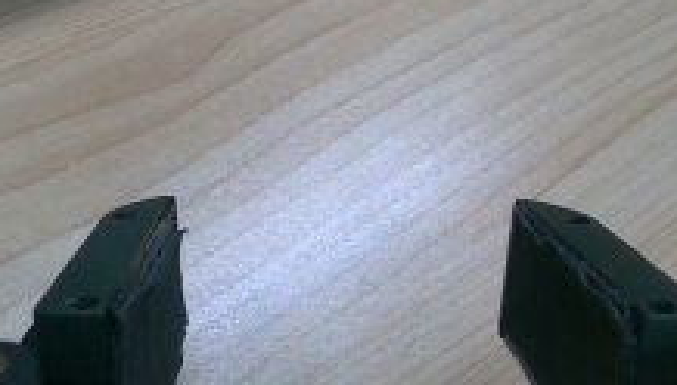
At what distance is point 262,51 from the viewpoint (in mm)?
169

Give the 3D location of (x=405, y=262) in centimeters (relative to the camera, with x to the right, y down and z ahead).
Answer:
(1.4, 1.6, 14.9)

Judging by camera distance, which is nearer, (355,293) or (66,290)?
(66,290)

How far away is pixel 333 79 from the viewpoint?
17.0 cm

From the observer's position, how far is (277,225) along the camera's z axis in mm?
146

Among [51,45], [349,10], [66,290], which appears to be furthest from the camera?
[349,10]

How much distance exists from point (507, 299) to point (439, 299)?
0.111 feet

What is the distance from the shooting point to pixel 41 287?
0.419ft

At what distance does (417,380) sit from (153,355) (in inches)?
2.56

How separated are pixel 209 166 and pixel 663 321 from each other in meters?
0.10

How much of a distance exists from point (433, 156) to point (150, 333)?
95mm

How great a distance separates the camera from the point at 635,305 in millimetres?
77

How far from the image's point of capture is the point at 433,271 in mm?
149

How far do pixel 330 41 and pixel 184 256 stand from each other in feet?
0.23

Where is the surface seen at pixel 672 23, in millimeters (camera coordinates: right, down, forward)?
(98, -49, 210)

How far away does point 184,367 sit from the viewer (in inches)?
4.97

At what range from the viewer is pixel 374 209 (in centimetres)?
15.4

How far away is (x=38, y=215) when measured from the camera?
0.14 metres

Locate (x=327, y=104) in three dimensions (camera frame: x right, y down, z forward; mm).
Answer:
(-3, -21, 166)

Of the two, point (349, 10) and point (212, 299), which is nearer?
point (212, 299)

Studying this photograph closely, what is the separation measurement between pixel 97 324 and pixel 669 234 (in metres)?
0.14

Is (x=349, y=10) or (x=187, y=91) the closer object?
(x=187, y=91)

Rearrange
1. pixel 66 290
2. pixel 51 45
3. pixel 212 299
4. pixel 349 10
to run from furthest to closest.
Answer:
1. pixel 349 10
2. pixel 51 45
3. pixel 212 299
4. pixel 66 290
